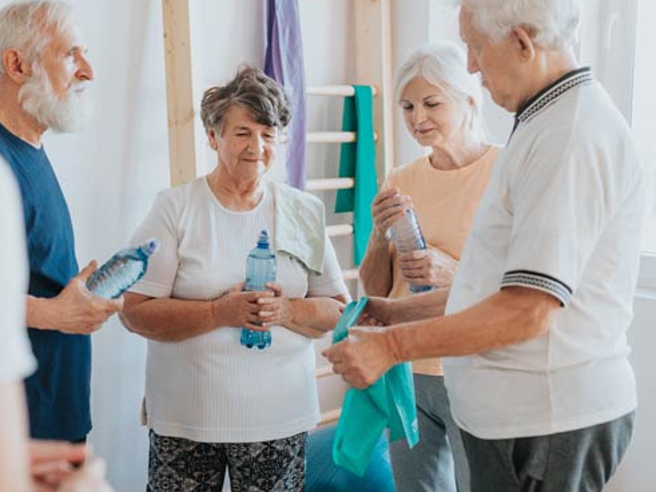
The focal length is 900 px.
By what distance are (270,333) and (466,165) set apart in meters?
0.63

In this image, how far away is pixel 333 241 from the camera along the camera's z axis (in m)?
3.15

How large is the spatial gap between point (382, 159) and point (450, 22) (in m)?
0.55

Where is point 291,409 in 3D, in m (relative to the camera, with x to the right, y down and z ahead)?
(-0.08, 0.38, 2.09)

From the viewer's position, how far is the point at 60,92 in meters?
1.89

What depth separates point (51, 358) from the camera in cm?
189

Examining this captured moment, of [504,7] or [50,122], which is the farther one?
[50,122]

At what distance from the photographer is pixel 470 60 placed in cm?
167

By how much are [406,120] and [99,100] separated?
2.88ft

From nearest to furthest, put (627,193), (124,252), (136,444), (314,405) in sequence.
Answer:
(627,193) → (124,252) → (314,405) → (136,444)

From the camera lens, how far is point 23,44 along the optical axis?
1872 mm

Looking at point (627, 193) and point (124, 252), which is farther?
point (124, 252)

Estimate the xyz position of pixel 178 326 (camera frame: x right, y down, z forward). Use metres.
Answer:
(-0.33, 0.18, 2.00)

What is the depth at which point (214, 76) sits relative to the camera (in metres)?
2.78

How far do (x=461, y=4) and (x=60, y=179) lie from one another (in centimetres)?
129

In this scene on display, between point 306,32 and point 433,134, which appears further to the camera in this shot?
point 306,32

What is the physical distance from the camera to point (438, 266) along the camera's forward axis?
207 cm

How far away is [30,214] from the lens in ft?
5.98

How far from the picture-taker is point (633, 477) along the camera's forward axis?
111 inches

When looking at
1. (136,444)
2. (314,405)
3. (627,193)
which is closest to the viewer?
(627,193)

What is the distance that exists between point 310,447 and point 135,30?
1.30m

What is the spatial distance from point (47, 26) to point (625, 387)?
1.36 m

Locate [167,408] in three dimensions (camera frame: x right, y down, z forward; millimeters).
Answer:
(-369, 374, 2059)
